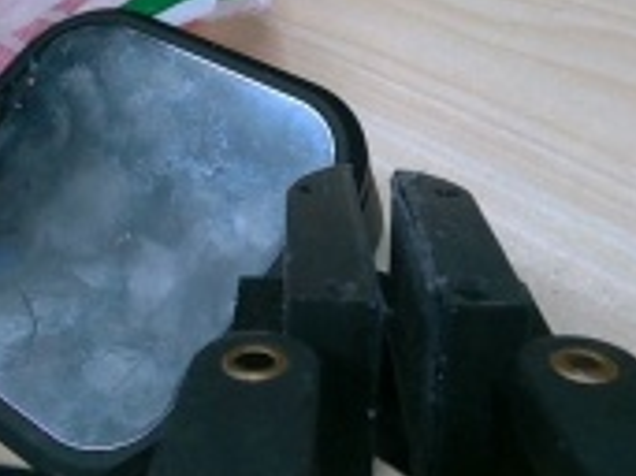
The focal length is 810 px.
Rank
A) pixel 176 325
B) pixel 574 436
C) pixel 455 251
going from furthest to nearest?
pixel 176 325
pixel 455 251
pixel 574 436

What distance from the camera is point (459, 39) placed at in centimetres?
25.1

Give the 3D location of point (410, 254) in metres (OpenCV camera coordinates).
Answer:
(0.010, 0.002, 0.091)

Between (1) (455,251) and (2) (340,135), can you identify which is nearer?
(1) (455,251)

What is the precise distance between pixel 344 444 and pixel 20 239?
0.277ft

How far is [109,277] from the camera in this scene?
13.2 cm

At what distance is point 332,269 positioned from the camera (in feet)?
0.271

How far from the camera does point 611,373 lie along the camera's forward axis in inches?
2.80

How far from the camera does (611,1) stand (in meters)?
0.244

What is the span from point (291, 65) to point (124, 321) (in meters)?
0.162

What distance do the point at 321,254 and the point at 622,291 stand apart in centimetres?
13.6

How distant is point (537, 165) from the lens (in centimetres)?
22.2

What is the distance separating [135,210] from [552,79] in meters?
0.145

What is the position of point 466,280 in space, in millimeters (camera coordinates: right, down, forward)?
(15, 4, 81)

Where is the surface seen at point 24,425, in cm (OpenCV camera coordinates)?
(-3.9, 2.5, 10.8)

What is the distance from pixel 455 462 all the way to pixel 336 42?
203 mm

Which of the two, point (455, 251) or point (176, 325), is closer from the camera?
point (455, 251)

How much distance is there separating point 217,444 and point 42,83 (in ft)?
0.357

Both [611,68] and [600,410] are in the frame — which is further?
[611,68]

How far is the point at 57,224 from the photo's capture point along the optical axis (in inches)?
5.58

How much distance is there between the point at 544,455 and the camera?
0.066 m

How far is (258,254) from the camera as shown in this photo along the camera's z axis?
0.399 ft

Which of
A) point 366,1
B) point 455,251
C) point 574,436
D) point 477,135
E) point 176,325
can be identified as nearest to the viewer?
point 574,436
